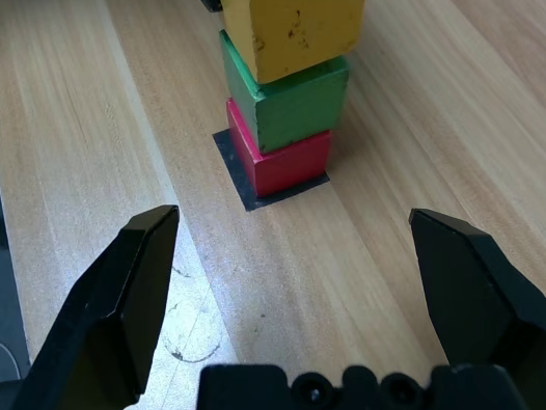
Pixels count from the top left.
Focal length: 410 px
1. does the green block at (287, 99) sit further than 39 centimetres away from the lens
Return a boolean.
false
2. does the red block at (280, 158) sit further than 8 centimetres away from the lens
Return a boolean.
true
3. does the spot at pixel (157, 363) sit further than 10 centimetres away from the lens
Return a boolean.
true
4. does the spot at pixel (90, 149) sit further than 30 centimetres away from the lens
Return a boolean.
false
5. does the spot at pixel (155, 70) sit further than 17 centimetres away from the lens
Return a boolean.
true
